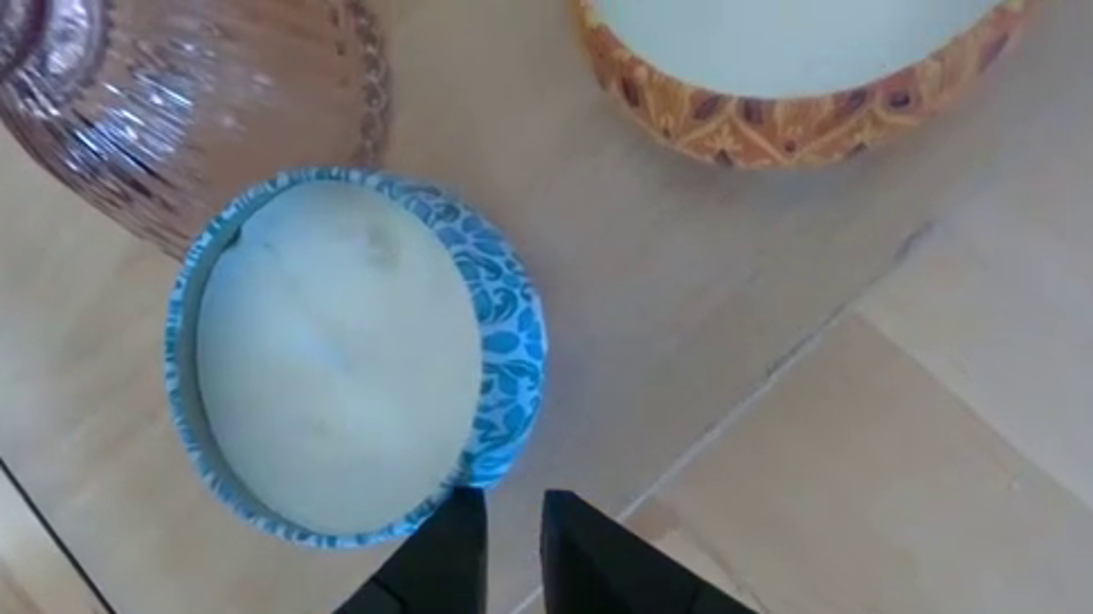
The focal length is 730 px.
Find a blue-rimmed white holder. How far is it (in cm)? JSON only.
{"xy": [486, 262], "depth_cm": 11.0}
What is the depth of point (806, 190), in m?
0.116
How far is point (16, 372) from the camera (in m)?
0.182
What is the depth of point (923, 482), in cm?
24.2
